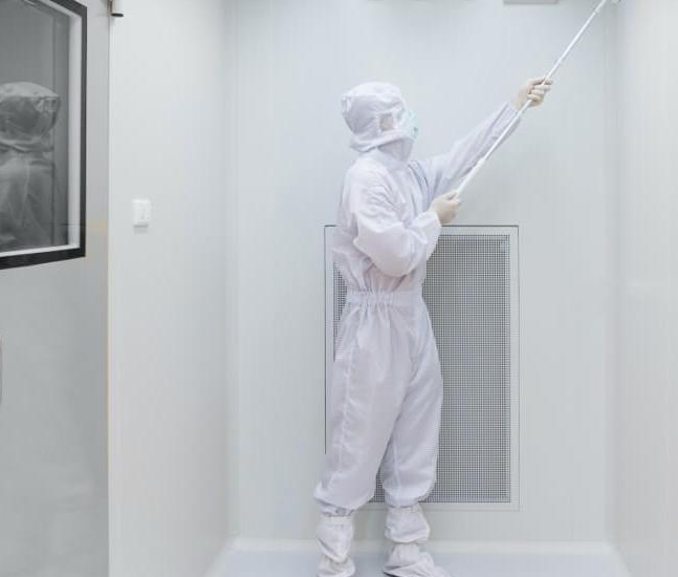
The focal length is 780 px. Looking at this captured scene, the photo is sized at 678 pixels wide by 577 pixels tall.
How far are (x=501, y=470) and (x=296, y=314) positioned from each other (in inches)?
41.1

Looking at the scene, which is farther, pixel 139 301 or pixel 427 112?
pixel 427 112

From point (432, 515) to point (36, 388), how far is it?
1954 millimetres

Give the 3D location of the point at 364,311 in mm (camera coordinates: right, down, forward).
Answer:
(90, 79, 2774)

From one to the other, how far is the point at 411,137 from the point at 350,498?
51.7 inches

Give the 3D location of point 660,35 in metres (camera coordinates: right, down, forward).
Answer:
(1.00, -0.78, 2.37)

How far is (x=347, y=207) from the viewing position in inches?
106

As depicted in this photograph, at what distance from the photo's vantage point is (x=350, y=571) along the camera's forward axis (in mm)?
2813

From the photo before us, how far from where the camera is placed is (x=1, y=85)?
151 cm

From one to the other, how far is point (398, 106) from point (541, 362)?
1187 mm

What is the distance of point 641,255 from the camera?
2.65 meters

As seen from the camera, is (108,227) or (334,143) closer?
(108,227)

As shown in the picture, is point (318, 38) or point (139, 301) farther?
point (318, 38)

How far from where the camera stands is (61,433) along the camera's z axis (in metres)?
1.77

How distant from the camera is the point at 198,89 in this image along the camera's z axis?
2729 mm

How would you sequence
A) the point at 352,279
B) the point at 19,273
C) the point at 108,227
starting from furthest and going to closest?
the point at 352,279 > the point at 108,227 > the point at 19,273

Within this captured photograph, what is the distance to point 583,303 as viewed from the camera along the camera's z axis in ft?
10.2

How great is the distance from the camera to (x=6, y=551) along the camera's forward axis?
1559mm

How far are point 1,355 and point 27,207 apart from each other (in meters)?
0.35

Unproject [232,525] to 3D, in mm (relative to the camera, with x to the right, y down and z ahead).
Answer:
(-440, 971, 3234)

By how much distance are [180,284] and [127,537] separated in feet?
2.65

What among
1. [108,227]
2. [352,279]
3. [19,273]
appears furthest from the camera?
[352,279]

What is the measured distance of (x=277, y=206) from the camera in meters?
3.18
